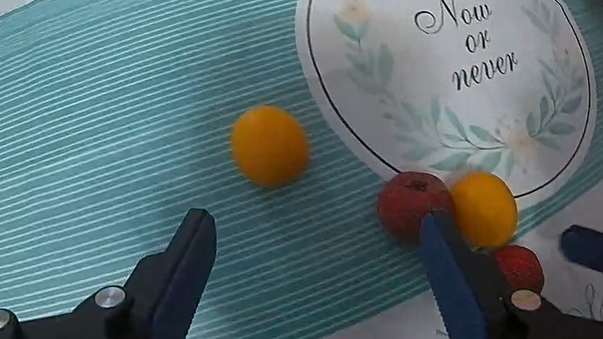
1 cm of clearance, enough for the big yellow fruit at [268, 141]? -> no
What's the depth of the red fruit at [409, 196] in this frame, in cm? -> 16.8 cm
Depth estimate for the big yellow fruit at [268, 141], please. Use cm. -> 16.8 cm
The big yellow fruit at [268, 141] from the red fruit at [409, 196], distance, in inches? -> 2.5 in
